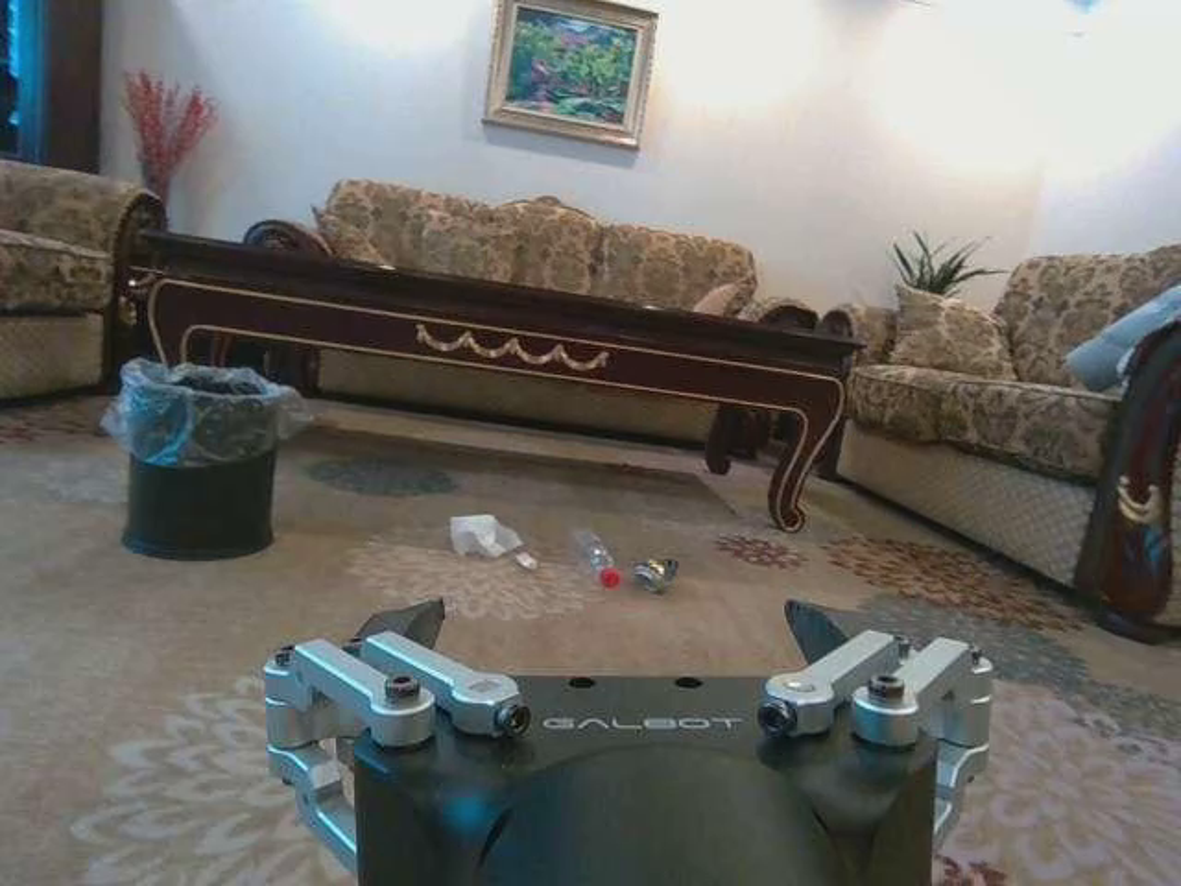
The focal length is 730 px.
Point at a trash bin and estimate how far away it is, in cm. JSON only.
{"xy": [198, 429], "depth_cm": 107.3}
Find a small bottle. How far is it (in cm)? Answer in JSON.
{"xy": [593, 554], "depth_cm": 131.6}
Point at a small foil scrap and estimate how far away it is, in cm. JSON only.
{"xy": [654, 573], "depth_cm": 126.8}
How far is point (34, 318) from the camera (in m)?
1.869
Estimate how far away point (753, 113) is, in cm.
367.6
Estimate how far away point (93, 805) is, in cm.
58.6
